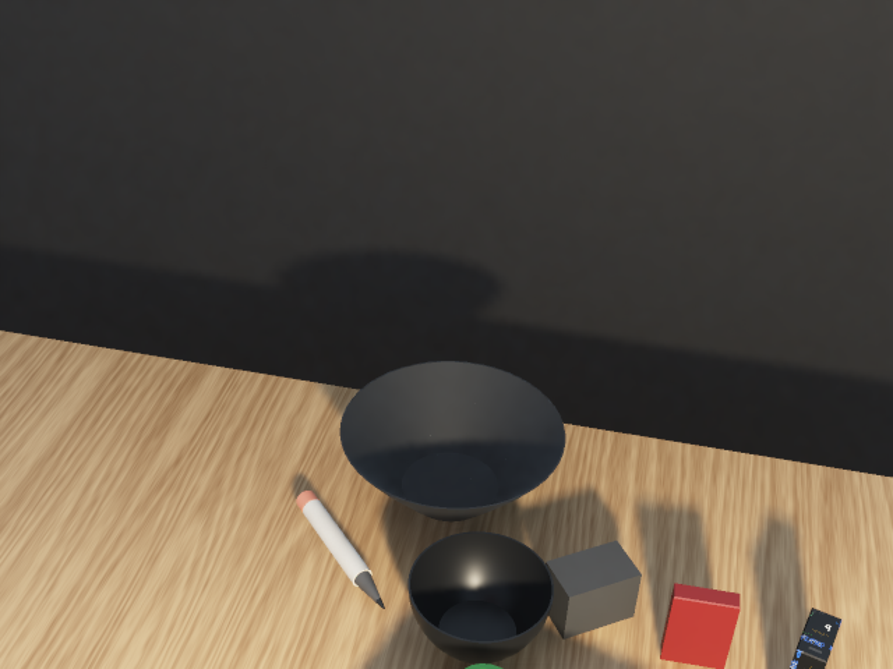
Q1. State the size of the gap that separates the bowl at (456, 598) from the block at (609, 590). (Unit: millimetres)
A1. 5 millimeters

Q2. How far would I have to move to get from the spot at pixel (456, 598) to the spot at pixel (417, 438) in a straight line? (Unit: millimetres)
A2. 147 millimeters

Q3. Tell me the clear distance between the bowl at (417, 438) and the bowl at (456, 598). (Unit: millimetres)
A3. 14 millimeters

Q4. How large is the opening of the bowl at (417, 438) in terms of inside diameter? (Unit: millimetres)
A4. 155 millimeters

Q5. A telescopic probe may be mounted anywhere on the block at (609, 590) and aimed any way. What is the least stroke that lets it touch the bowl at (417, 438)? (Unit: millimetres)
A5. 45 millimeters

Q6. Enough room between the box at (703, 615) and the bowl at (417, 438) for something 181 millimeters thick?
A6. no

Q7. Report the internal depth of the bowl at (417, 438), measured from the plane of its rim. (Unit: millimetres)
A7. 53 millimeters

